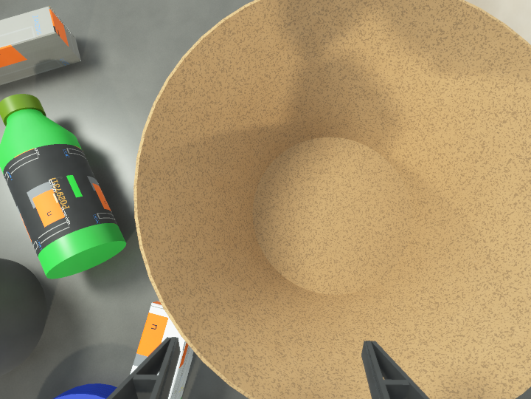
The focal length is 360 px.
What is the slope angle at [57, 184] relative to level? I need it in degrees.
26
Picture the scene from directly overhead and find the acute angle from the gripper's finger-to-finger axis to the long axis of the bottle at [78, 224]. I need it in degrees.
60
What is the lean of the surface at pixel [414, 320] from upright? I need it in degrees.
28
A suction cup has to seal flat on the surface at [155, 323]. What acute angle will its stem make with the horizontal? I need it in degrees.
90
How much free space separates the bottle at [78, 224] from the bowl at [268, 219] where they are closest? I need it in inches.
2.8
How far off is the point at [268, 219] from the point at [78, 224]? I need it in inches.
5.4
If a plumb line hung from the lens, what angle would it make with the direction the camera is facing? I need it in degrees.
11
